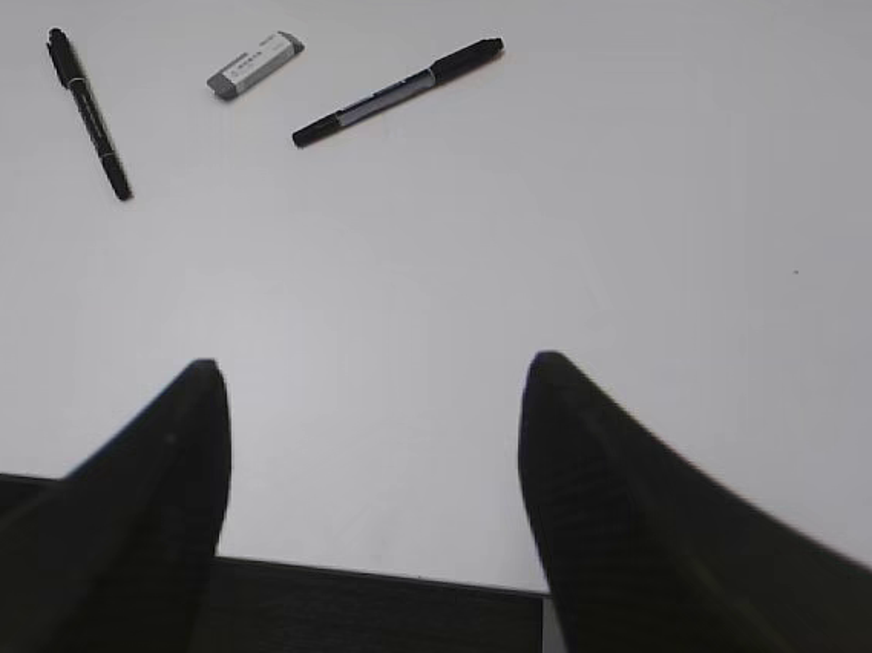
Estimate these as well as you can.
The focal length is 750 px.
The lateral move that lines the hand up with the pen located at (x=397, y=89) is 1.8cm to the right.
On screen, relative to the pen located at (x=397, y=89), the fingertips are lower.
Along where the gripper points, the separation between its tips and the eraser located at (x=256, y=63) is 35.4cm.
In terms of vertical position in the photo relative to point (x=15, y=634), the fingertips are further up.
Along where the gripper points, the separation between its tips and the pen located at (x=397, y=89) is 33.4cm.
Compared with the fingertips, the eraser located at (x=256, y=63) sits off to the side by 6.4cm to the left.
